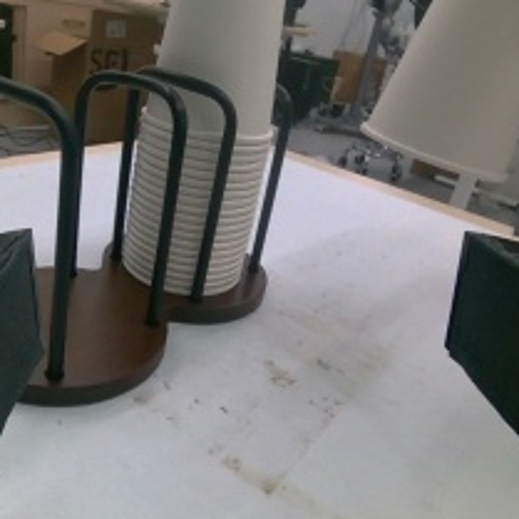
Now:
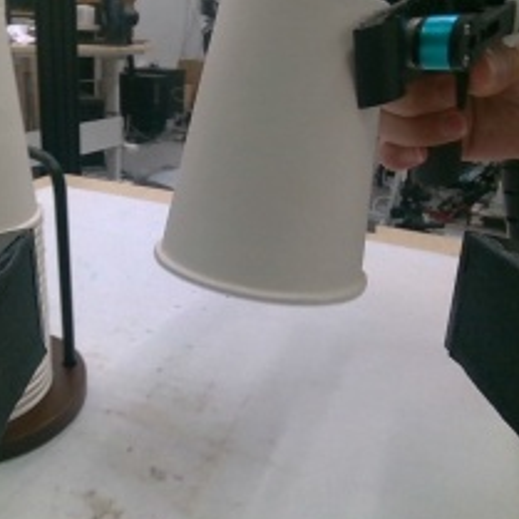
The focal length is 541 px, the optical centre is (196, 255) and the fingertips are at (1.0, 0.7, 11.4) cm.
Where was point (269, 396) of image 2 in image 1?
[417, 338]
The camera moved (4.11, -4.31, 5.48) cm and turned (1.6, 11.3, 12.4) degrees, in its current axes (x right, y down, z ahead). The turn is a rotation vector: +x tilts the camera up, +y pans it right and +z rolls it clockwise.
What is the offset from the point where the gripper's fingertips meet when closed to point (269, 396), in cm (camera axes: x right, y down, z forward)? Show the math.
Same point in image 1: (417, 338)
Lens distortion: small
With the camera's turn undone = (417, 338) rotated by (-1.6, -11.3, -12.4) degrees = (315, 312)
Disparity in y = 312 - 396 = -84 px
Pixels from centre = 312 - 255 = 57 px
Depth = (focal length × move down - pixels from centre × move ahead) / disparity = (541 × (-4.31) - 57 × 5.48) / (-84) = (-2331.71 - 312.36) / (-84) = -2644.07 / (-84) = 31.5 cm
Right of the camera = (x - centre x) × depth / focal length = (269 - 196) × 31.5 / 541 = 4.3 cm
Down from the camera = (y - centre y) × depth / focal length = (396 - 255) × 31.5 / 541 = 8.2 cm
From the fingertips = (right, down, depth) - fingertips = (4.3, 8.2, 31.5) - (1.0, 0.7, 11.4) = (3.3, 7.5, 20.1) cm
Between the fingers? no
